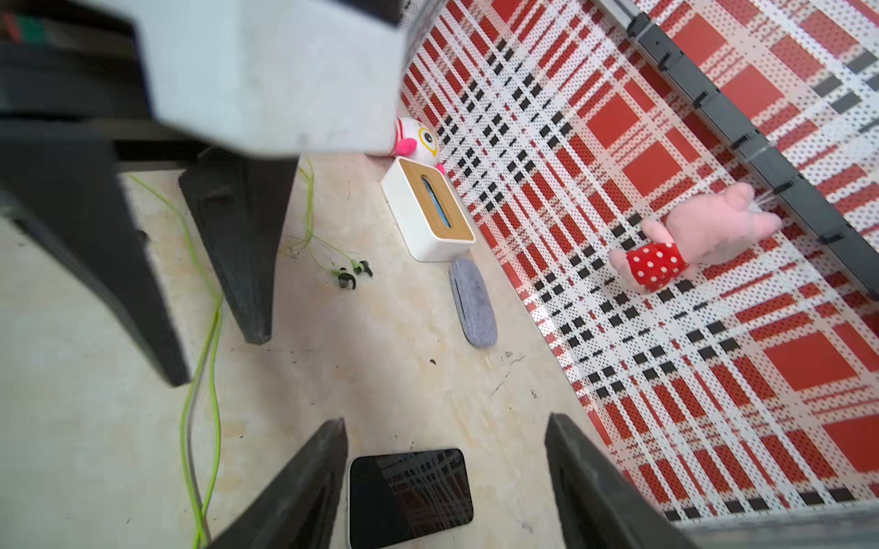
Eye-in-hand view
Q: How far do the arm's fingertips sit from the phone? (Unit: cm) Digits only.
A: 27.9
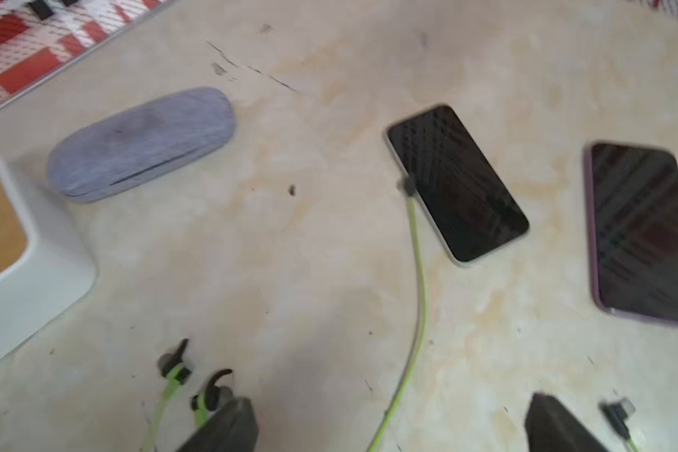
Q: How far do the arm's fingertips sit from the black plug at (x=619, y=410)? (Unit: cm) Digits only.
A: 21.9
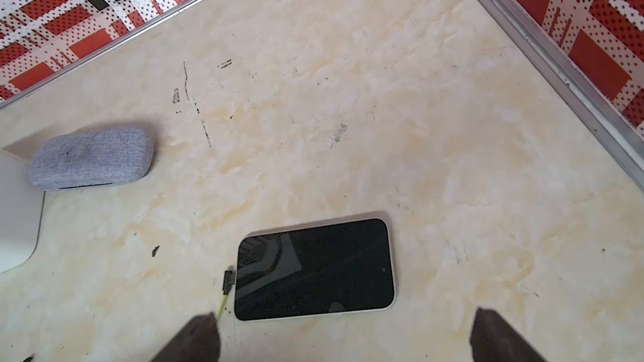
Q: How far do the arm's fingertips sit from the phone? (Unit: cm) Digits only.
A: 21.7
